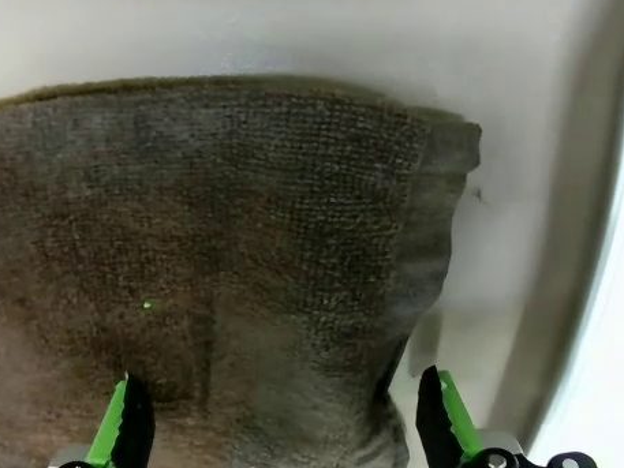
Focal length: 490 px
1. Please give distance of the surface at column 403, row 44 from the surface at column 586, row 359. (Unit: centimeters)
approx. 13.0 cm
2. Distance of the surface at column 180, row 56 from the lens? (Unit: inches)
approx. 4.6 in
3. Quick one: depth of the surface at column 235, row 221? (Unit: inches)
approx. 4.9 in
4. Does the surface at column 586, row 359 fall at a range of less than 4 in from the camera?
no
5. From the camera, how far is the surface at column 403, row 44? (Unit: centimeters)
approx. 11.9 cm
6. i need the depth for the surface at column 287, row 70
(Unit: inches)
approx. 4.8 in
